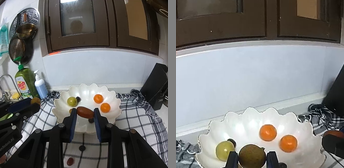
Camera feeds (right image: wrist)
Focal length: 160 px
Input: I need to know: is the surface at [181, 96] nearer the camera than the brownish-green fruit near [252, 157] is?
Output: no
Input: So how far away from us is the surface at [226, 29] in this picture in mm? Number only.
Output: 434
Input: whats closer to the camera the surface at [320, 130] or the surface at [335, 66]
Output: surface at [320, 130]
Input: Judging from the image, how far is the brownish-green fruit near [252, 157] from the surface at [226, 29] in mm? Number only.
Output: 400
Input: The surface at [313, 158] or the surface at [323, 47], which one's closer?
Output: surface at [313, 158]
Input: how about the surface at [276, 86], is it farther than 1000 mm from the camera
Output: no
